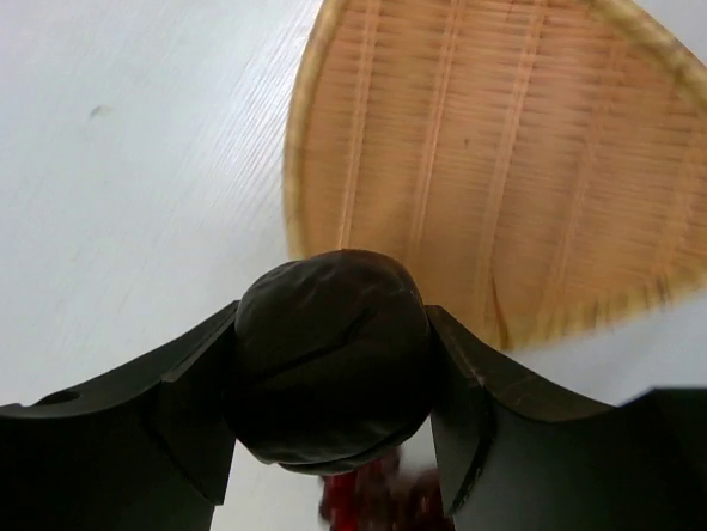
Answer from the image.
From where the picture was taken, the point at (211, 469) is about 10.8 cm away.
In this image, the depth of the blackish lumpy fruit seen at (327, 353) is roughly 11.0 cm.
The distance from the camera to the point at (638, 49) comes out to 19.9 cm.
Of the point at (169, 159) and the point at (309, 73), the one nearer the lens is the point at (309, 73).
The image puts the point at (236, 68) at a depth of 24.7 cm.
Relative to the camera, the point at (395, 157) sits at a depth of 24.3 cm.
From the lens, the point at (543, 202) is about 24.3 cm away.
